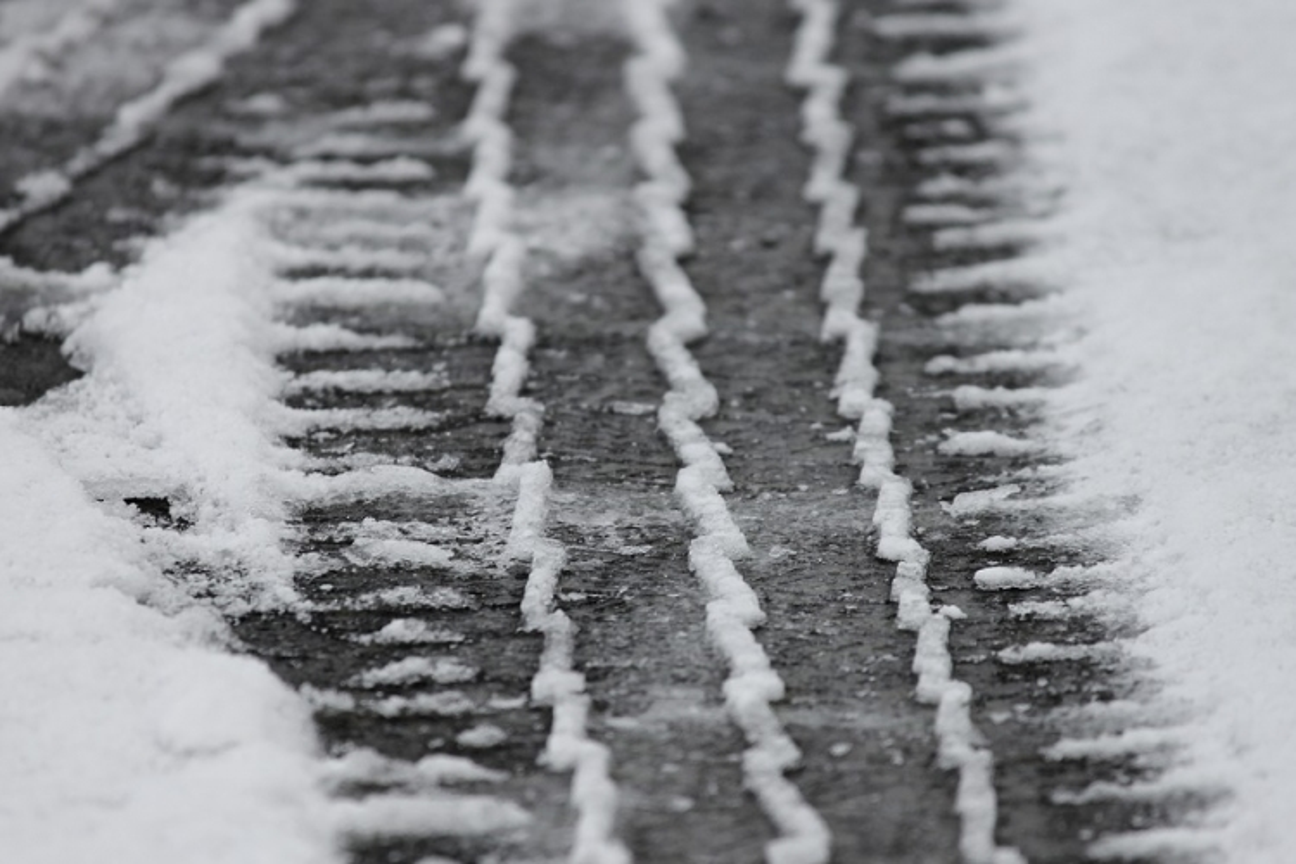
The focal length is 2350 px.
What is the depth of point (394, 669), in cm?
63.9
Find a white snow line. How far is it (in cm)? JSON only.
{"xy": [427, 816], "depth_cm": 59.3}
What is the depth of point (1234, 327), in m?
0.758
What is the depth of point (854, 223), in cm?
86.6
